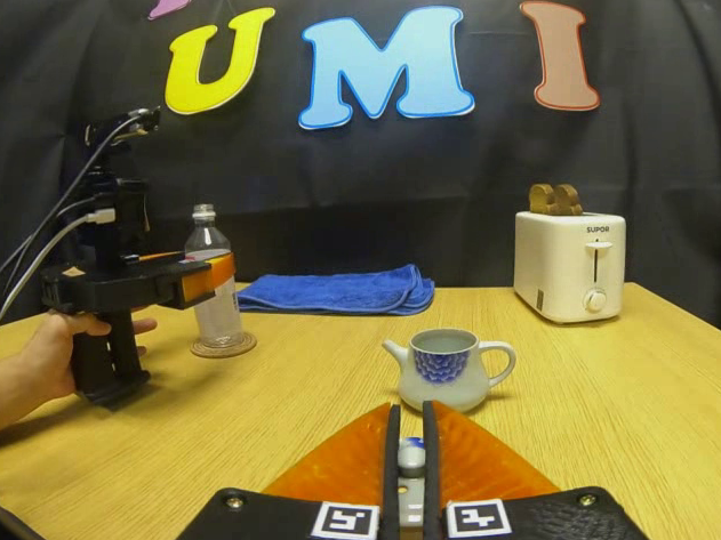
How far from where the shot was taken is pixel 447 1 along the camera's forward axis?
0.56 metres

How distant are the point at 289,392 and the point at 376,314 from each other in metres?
0.25

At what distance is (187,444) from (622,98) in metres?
0.93

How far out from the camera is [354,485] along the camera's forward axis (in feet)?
0.29

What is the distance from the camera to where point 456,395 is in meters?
0.28

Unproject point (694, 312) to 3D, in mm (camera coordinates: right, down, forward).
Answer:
(653, 112, 496)

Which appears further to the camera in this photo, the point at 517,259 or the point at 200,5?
the point at 200,5

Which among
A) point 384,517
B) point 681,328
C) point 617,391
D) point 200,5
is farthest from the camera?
point 200,5

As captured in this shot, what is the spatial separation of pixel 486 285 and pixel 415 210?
215mm

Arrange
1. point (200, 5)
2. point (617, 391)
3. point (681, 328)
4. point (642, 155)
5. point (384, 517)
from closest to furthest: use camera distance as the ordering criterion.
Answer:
point (384, 517) < point (617, 391) < point (681, 328) < point (642, 155) < point (200, 5)

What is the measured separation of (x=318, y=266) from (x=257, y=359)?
34.1cm

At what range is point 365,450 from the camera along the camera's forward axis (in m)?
0.11

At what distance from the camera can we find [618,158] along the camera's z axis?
0.57 m

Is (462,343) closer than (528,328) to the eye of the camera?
Yes

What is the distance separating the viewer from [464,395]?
10.96 inches

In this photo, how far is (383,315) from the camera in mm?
565

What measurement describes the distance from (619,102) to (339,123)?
591mm

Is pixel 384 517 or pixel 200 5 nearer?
pixel 384 517

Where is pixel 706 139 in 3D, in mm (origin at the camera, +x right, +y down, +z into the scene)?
(669, -283, 424)

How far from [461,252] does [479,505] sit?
0.63 metres

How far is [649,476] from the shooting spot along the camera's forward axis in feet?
0.49

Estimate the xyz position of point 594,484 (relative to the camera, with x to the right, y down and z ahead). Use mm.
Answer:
(145, 166, 163)

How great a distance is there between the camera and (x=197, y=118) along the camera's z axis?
71.0cm
